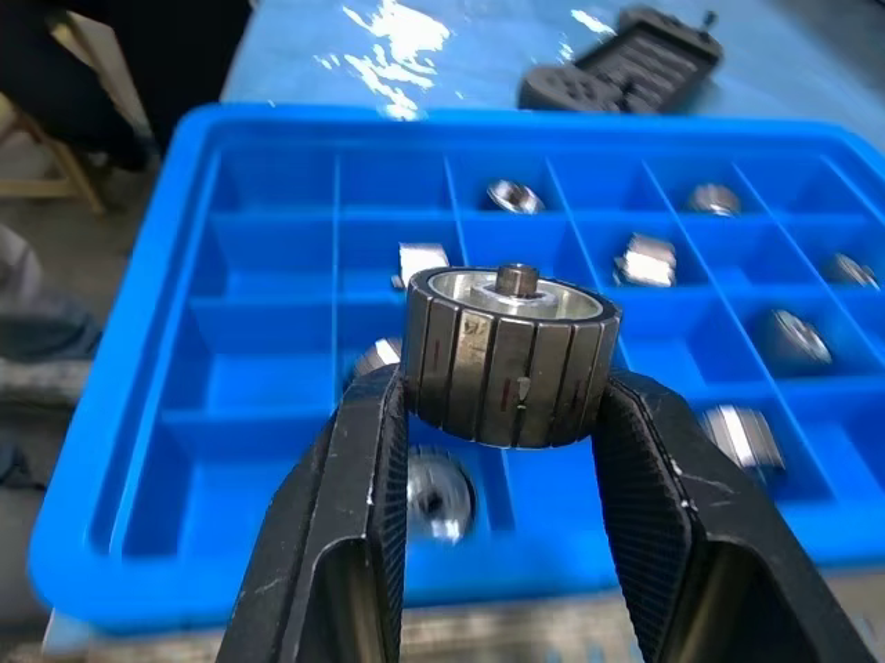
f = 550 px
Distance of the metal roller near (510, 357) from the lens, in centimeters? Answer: 8.2 cm.
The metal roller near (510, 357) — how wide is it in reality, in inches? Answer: 1.3 in.
